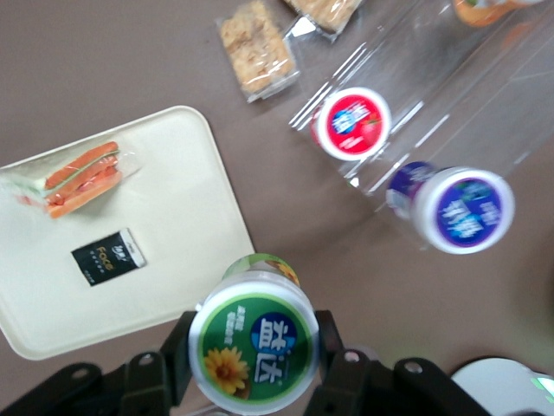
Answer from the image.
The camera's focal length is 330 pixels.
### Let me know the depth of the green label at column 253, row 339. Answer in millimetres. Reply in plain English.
The estimated depth of the green label at column 253, row 339 from the camera is 133 mm.

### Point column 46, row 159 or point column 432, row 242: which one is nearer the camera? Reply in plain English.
In this photo, of point column 46, row 159 and point column 432, row 242, the one closer to the camera is point column 432, row 242.

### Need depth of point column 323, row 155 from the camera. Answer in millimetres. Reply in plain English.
The depth of point column 323, row 155 is 429 mm.

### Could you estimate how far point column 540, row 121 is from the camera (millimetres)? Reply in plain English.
The z-distance from the camera to point column 540, row 121 is 422 mm.

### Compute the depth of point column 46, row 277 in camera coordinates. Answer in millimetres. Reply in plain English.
The depth of point column 46, row 277 is 462 mm.

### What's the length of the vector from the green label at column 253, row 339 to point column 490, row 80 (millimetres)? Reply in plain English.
In the real scene, the green label at column 253, row 339 and point column 490, row 80 are separated by 441 mm, point to point.

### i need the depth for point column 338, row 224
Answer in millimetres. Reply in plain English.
The image puts point column 338, row 224 at a depth of 450 mm.

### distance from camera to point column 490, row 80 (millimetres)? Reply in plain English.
The scene depth at point column 490, row 80 is 409 mm.

